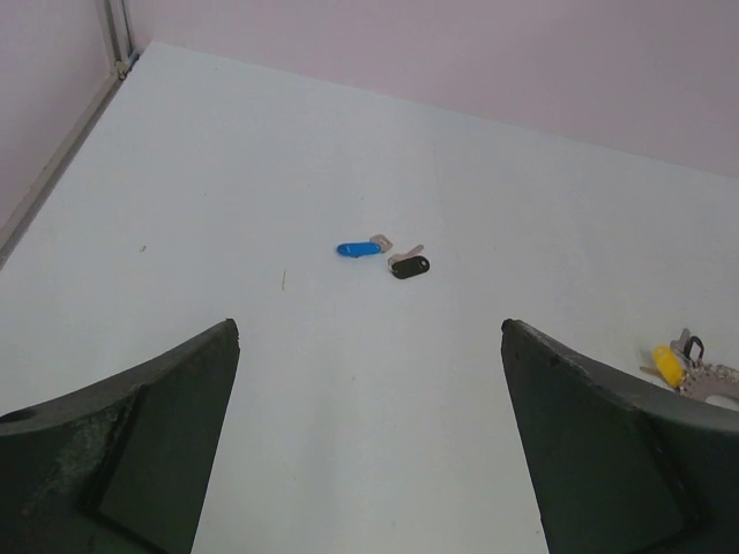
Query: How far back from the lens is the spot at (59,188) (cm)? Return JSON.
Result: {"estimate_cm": 45.5}
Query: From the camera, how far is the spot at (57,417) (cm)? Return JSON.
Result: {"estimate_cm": 7.4}
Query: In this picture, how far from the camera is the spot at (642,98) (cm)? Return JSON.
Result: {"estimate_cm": 69.2}
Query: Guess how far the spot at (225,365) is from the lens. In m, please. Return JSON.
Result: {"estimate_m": 0.137}
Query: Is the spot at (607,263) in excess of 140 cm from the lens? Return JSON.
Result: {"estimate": false}
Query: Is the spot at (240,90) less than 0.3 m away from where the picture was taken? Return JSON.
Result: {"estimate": false}
